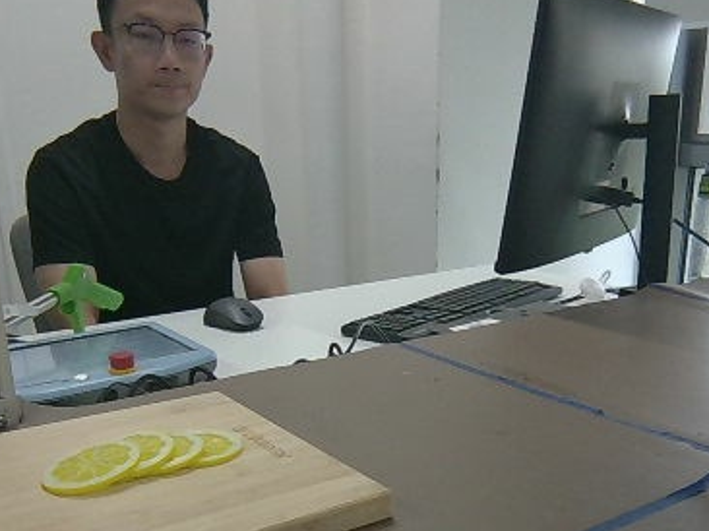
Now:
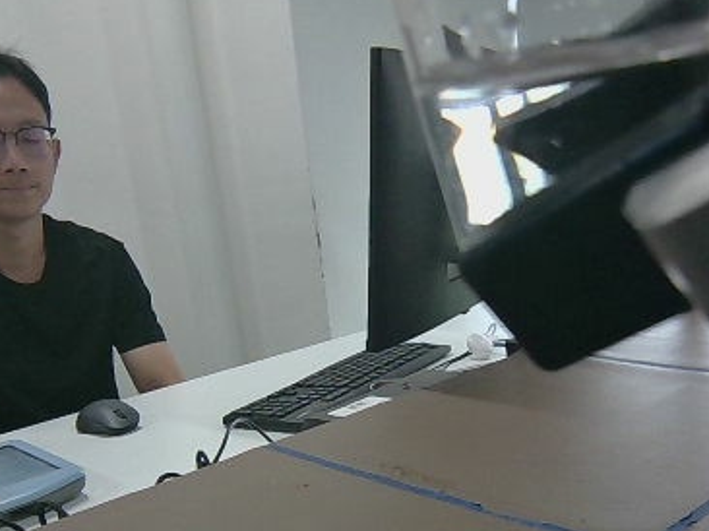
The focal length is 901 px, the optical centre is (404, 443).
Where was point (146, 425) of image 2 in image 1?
[267, 326]
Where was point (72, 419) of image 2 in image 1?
[199, 313]
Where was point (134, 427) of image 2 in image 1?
[257, 326]
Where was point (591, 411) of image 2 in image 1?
out of view
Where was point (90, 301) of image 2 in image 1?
[222, 205]
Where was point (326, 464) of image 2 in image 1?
[454, 364]
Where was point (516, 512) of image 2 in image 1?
[636, 420]
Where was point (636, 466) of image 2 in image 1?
out of view
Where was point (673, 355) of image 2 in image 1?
out of view
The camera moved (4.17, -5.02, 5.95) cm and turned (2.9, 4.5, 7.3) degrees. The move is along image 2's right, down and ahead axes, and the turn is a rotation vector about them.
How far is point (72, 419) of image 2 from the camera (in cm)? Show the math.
Same point in image 1: (199, 313)
Lens distortion: small
Corrected for the turn = (199, 313) rotated by (-2.9, -4.5, -7.3) degrees = (112, 389)
Parallax in x = 112 - 72 = 40 px
Pixels from centre = 112 - 404 = -292 px
Depth = (focal length * move right - pixels from centre * move ahead) / parallax = (901 * 4.17 - (-292) * 5.95) / 40 = (3757.17 - (-1737.4)) / 40 = 5494.57 / 40 = 137.4 cm
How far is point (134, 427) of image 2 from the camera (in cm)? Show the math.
Same point in image 1: (257, 326)
Lens distortion: small
Corrected for the turn = (257, 326) rotated by (-2.9, -4.5, -7.3) degrees = (173, 395)
Parallax in x = 173 - 134 = 39 px
Pixels from centre = 173 - 404 = -231 px
Depth = (focal length * move right - pixels from centre * move ahead) / parallax = (901 * 4.17 - (-231) * 5.95) / 39 = (3757.17 - (-1374.45)) / 39 = 5131.62 / 39 = 131.6 cm
